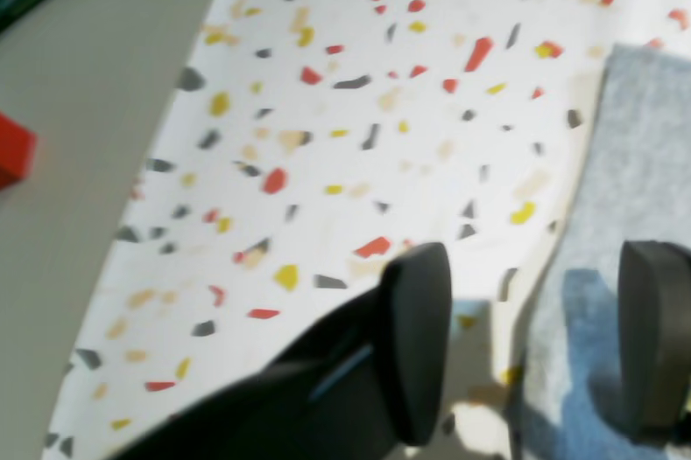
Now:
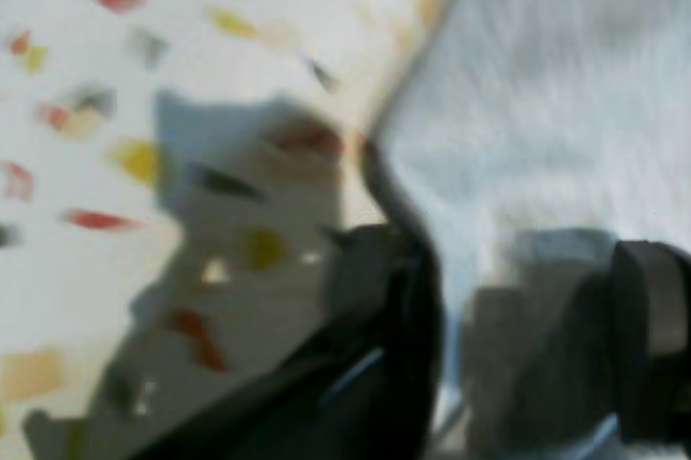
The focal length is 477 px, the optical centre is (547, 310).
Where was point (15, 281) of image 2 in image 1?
[224, 339]
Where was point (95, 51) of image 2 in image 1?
[280, 204]
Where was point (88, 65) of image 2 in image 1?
[276, 212]
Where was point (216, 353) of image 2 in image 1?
hidden
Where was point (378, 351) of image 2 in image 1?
on the gripper
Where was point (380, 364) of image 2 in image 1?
on the gripper
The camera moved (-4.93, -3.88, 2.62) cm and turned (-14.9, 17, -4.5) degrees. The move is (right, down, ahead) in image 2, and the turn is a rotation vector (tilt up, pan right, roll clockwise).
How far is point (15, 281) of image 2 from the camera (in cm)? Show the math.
In image 1: (224, 339)
Lens distortion: too large to triangulate
Estimated depth ≈ 12.0 cm
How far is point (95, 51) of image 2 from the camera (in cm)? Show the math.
In image 1: (280, 204)
Lens distortion: too large to triangulate
Estimated depth ≈ 12.7 cm
